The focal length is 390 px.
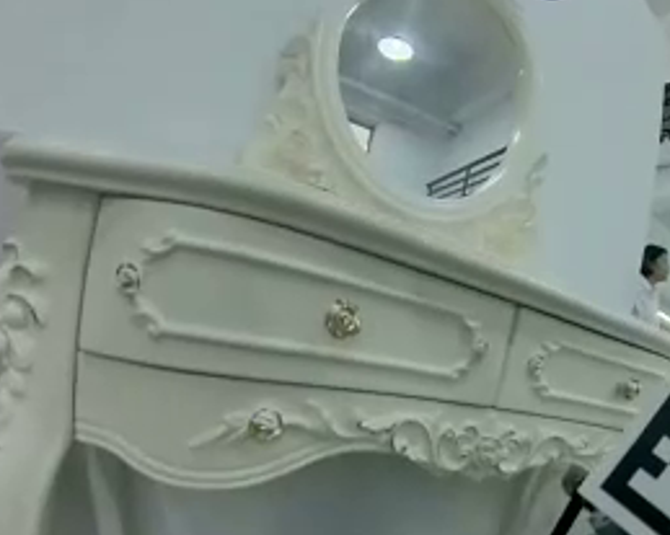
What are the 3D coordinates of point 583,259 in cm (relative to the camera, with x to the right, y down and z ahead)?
(63.7, -5.3, 91.4)

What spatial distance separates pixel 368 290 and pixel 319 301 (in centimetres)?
4.5

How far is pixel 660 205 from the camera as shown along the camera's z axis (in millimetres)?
2841

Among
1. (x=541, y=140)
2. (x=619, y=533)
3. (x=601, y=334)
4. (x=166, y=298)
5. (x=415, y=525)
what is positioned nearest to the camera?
(x=619, y=533)

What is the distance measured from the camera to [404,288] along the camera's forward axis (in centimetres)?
35.1

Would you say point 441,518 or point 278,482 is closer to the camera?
point 278,482

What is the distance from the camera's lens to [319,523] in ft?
2.40

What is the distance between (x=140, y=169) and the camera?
0.29 meters

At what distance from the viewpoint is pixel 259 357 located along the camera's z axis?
11.92 inches

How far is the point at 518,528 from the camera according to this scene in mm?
757

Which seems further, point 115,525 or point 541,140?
point 541,140

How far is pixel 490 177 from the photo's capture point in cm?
88.2

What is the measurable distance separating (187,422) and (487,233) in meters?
0.73

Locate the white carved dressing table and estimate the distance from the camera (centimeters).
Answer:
[316,339], 31.8 centimeters

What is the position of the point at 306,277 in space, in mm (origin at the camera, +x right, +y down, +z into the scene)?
(-22, 8, 317)

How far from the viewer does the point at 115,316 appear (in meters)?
0.29

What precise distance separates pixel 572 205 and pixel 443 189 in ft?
1.20

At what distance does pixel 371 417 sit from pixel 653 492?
260 millimetres
